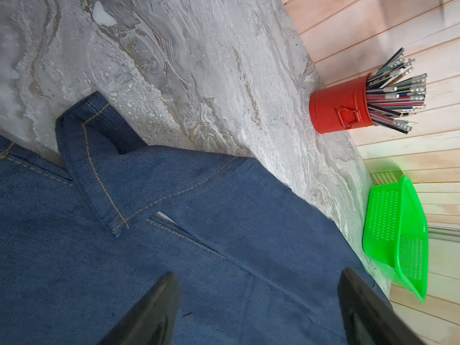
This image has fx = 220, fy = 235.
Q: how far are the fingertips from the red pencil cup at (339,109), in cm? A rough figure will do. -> 38 cm.
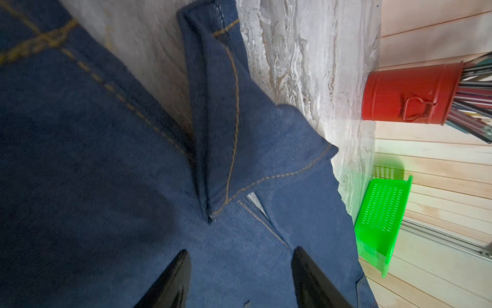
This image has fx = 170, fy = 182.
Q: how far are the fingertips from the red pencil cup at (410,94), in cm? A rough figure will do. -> 37 cm.
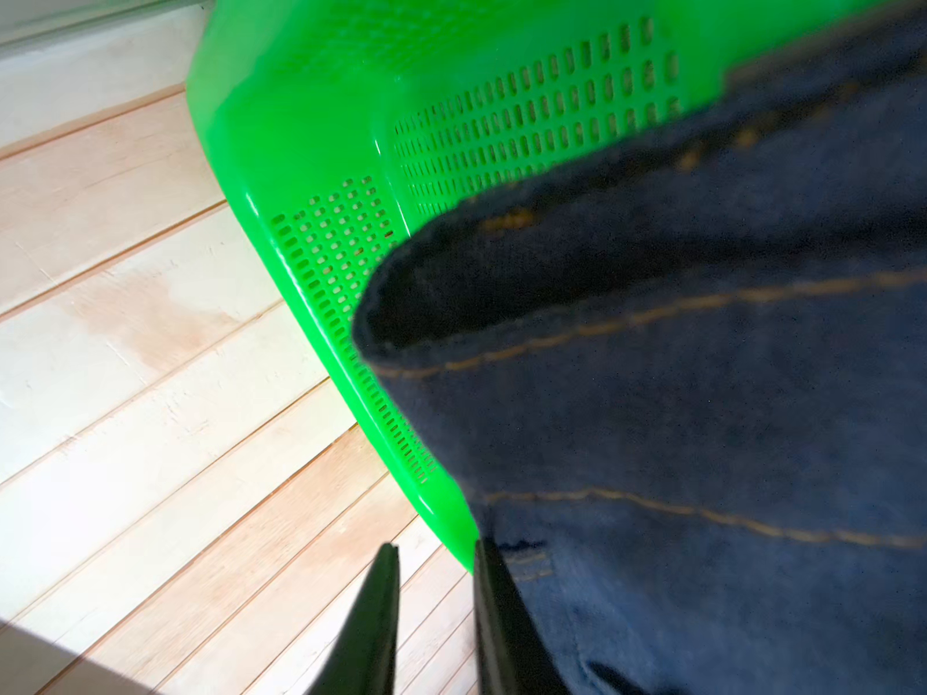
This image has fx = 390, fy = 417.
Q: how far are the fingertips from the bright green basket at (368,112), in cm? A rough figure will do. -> 21 cm.
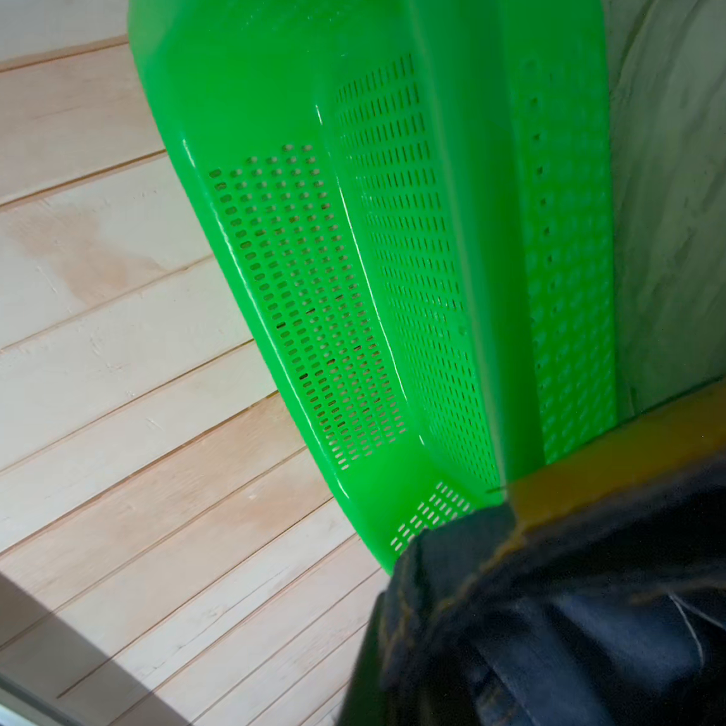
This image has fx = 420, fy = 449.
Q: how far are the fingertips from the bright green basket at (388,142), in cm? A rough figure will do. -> 22 cm.
